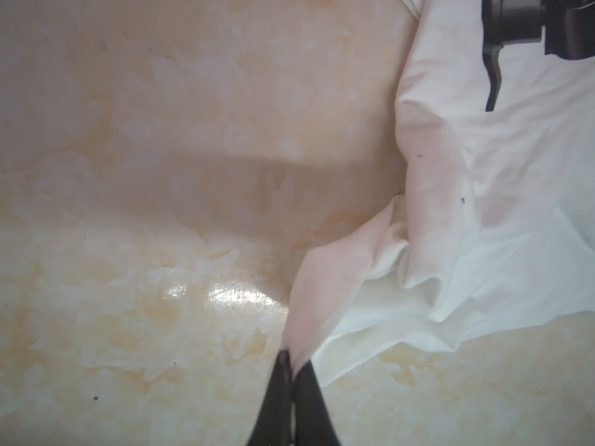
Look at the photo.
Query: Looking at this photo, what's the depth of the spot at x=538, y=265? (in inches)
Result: It's 8.7 in away.
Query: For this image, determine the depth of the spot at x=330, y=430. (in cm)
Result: Looks like 6.0 cm.
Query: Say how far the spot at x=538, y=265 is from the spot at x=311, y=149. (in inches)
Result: Roughly 8.8 in.
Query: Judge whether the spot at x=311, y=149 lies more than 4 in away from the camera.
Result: Yes
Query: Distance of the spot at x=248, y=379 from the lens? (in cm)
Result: It's roughly 19.0 cm from the lens.
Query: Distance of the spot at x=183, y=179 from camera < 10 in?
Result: Yes
